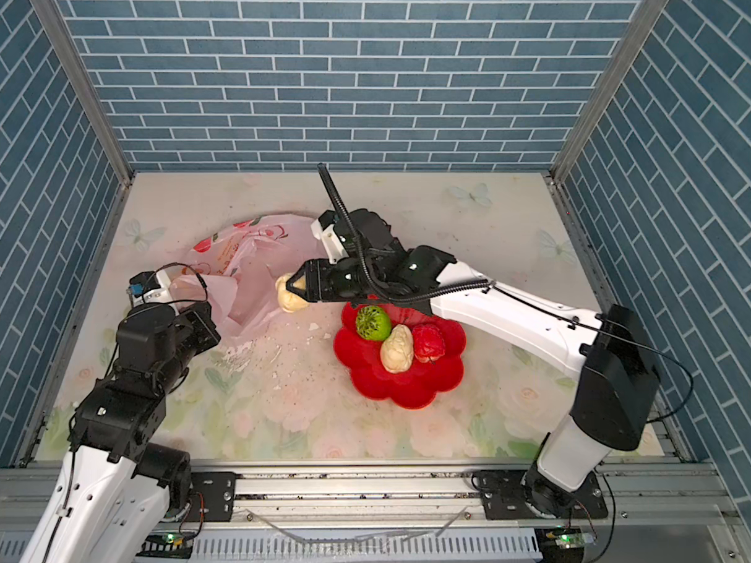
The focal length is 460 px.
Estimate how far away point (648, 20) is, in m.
0.925
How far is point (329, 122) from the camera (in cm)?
114.7
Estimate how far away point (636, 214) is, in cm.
97.6
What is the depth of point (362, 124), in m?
1.153
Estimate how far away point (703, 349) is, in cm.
79.9
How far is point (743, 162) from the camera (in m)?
0.725
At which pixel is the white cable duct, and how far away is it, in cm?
(490, 540), 71.8 cm
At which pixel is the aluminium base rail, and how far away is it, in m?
(698, 523), 0.751 m
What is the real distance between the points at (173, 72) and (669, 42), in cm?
102.7
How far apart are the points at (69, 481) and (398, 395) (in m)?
0.531
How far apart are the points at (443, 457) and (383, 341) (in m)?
0.220
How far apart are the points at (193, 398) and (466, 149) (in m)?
0.890
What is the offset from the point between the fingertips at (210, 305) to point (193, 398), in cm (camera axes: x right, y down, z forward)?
-5.4, 19.5, 9.2
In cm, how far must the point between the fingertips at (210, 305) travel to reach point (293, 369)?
23.6
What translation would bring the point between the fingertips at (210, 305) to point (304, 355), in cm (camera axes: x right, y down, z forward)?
15.1, 13.1, 14.9
